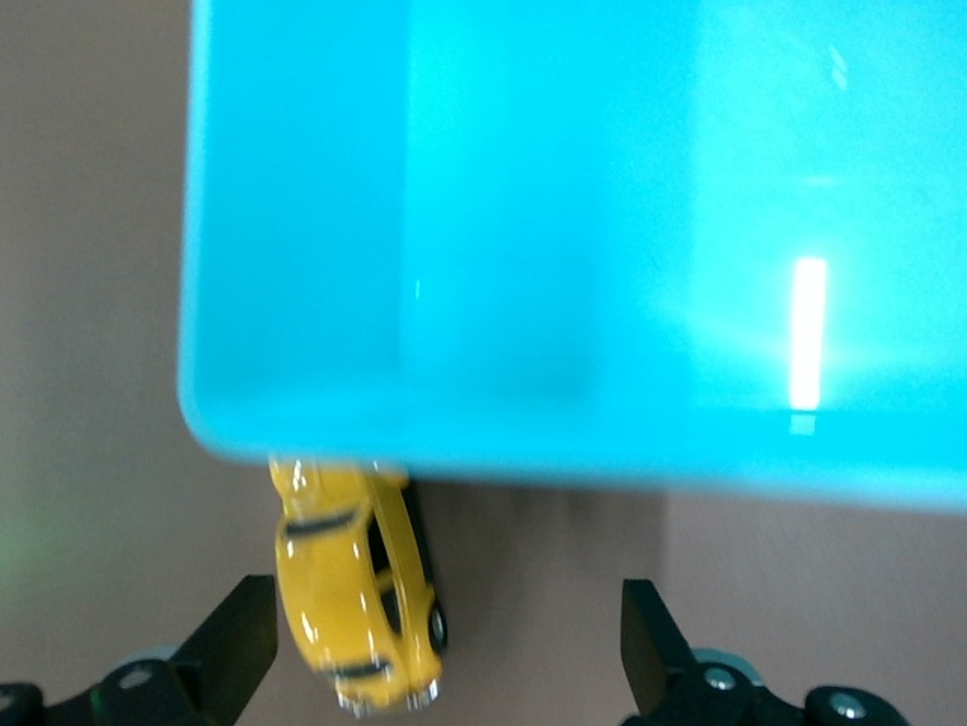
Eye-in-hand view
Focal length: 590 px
Question: How far apart are the jaw tips and the yellow beetle car at (367, 623)? I need it in cm. Tell me briefly.
Answer: The fingertips are 4.9 cm from the yellow beetle car at (367, 623).

Question: How far is the turquoise bin at (602, 242) from where the fingertips are? I need it in cm. Tell me briefly.
Answer: I estimate 12.5 cm.

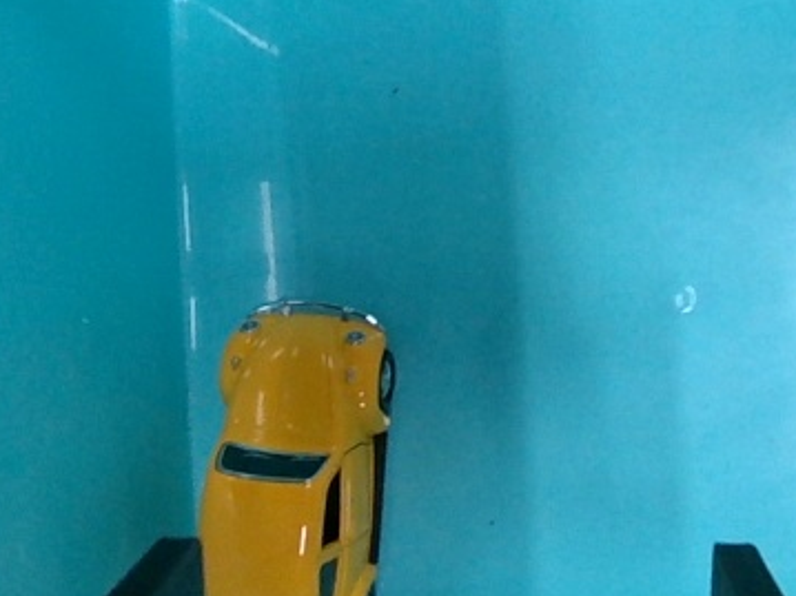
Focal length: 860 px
Question: How far apart are the jaw tips and the yellow beetle car at (293, 492)? I need it in cm. Tell me briefly.
Answer: The fingertips are 7.6 cm from the yellow beetle car at (293, 492).

Question: How far is the turquoise bin at (726, 60) from where the fingertips are? I need it in cm. Tell me briefly.
Answer: I estimate 15.7 cm.

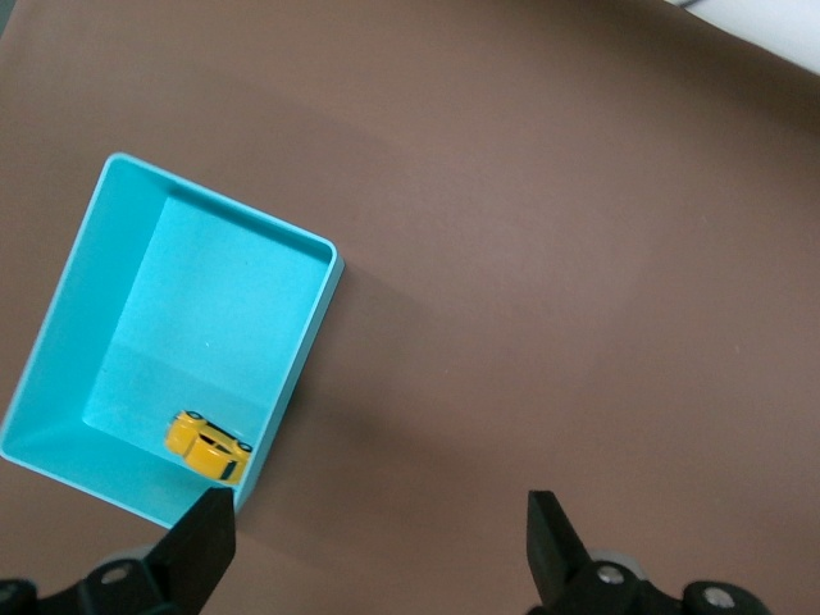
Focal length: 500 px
Question: How far apart are the jaw tips and the yellow beetle car at (209, 449)? I need it in cm. Tell me briefly.
Answer: The fingertips are 45.0 cm from the yellow beetle car at (209, 449).

